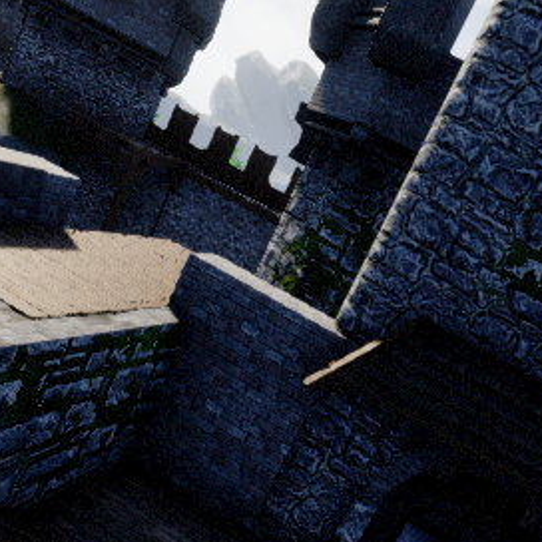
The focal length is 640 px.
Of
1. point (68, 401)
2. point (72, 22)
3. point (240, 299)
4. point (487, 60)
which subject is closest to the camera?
point (68, 401)

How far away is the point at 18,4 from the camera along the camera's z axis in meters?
46.3

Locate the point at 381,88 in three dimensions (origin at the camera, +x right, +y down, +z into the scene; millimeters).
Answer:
(2500, -3864, 14428)

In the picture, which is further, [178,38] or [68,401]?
[178,38]

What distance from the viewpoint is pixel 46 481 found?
917 cm

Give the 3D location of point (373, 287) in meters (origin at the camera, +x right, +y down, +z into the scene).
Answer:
(1.66, 0.31, 10.04)

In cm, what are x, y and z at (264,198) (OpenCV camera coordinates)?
(-12, -285, 2768)

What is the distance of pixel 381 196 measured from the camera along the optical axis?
586 inches

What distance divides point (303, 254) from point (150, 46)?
13.7 meters

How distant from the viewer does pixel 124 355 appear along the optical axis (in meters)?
9.50

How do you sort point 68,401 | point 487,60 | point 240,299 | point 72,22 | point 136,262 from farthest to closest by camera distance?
point 72,22, point 136,262, point 240,299, point 487,60, point 68,401

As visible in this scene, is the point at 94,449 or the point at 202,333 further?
the point at 202,333

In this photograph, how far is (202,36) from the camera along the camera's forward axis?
26.5 m

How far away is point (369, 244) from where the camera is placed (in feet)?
49.1

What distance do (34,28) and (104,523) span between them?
21294mm

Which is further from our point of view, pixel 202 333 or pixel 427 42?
pixel 427 42

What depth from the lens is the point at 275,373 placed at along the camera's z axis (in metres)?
10.4

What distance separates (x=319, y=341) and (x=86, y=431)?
3750mm

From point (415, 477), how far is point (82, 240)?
7.61 m

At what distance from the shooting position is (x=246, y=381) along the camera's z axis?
10.6 m

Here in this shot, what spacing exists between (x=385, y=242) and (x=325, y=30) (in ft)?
28.2

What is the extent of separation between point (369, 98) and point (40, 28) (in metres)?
16.0

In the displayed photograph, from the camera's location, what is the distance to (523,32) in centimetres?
925
